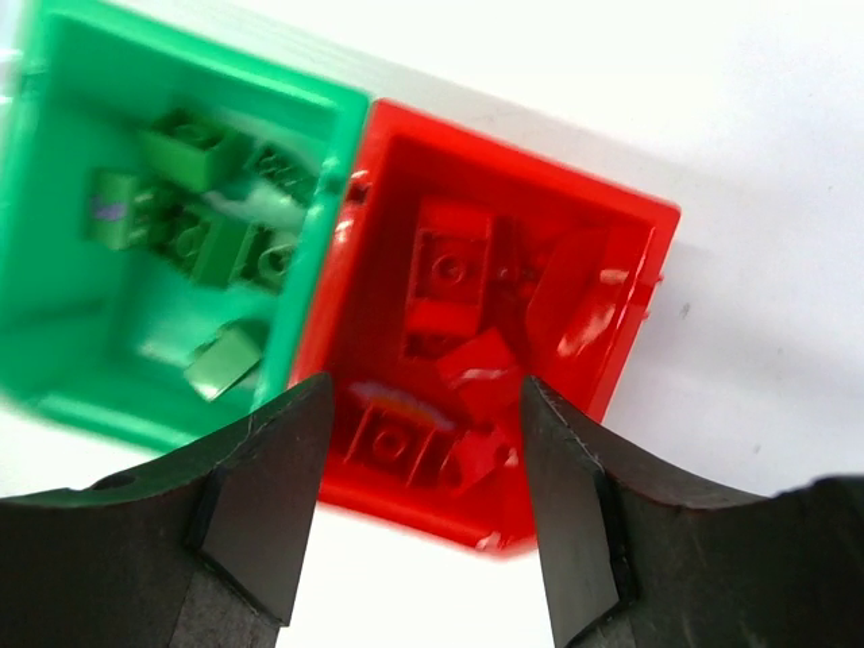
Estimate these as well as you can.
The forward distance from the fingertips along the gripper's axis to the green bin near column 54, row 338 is 0.06 meters.
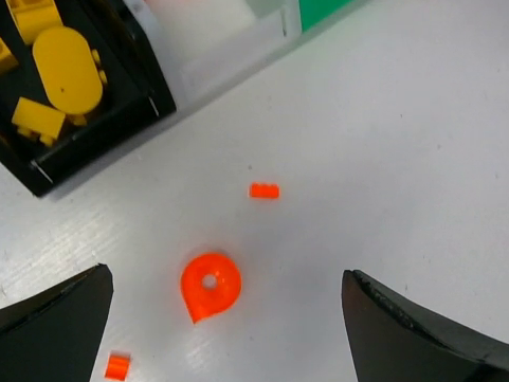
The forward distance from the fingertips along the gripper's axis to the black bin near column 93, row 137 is 0.15 meters.
